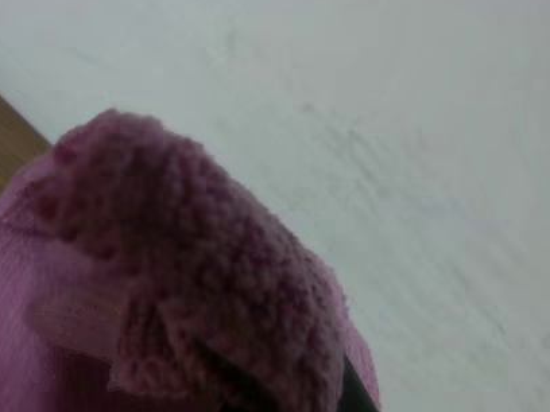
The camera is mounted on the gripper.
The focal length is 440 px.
Q1. distance camera pixel (16,162)
A rough figure will do. Don't use digits.
A1. twelve inches

Q2. What's the depth of pixel (147,31) in this frame? A rough figure will do. Don't use digits.
A2. twelve inches

Q3. the depth at pixel (200,80)? A rough figure will do. Don't use digits.
A3. twelve inches

Q4. Determine whether pixel (278,174) is positioned at a distance of less than 20 inches from the camera. Yes or no?
A4. yes

Q5. At what distance from the camera does pixel (440,325) appear? A rough figure will do. Don't use digits.
A5. thirteen inches

Q6. Guess how far pixel (267,201) is from the lens. A rough figure will do. Don't use digits.
A6. thirteen inches

Q7. Can you tell how far pixel (440,311) is from the camera? A rough figure will do. Don't use digits.
A7. thirteen inches

